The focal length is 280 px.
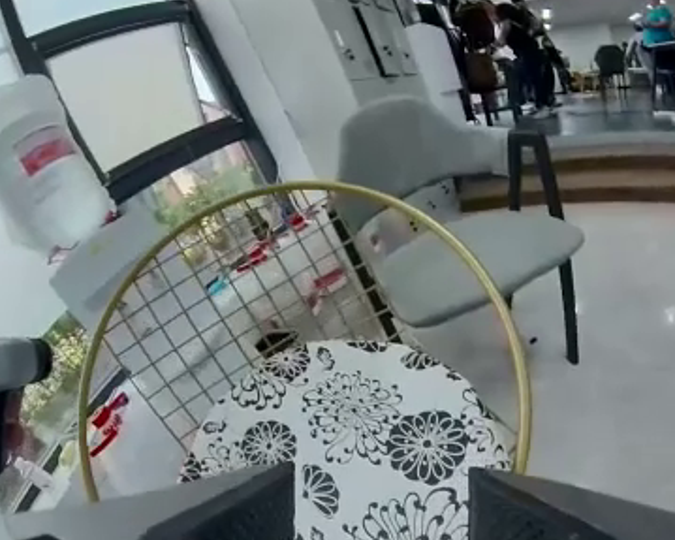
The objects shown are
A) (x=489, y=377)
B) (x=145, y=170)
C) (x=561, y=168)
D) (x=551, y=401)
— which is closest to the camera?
(x=551, y=401)

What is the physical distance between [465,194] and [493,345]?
1357 millimetres

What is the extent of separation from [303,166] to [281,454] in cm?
154.4

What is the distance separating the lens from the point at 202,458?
12.90 inches

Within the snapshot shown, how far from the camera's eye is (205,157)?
155.6 centimetres

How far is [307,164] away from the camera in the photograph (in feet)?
5.230

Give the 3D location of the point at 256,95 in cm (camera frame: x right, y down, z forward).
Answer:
(-45.4, -96.2, 149.8)

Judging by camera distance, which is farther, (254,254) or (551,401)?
(254,254)

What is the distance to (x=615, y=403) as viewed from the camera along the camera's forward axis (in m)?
0.457

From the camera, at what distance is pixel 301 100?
1.384 m

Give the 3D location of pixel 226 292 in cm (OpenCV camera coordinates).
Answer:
(-50.6, 9.1, 128.2)

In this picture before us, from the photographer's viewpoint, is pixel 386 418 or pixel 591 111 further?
pixel 591 111

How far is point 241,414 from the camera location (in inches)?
14.26

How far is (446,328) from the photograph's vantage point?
3.250ft

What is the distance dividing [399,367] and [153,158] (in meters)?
1.498

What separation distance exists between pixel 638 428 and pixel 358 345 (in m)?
0.718

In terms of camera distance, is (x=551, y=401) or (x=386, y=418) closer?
(x=386, y=418)

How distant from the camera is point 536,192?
58.81 inches

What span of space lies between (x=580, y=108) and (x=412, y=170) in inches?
137.11

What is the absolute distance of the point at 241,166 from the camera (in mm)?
1739

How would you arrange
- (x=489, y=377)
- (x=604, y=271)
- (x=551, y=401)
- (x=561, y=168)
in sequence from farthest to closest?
1. (x=561, y=168)
2. (x=604, y=271)
3. (x=489, y=377)
4. (x=551, y=401)

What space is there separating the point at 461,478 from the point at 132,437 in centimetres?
84.2

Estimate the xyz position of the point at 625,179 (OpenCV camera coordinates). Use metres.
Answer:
(1.651, -0.641, 1.196)
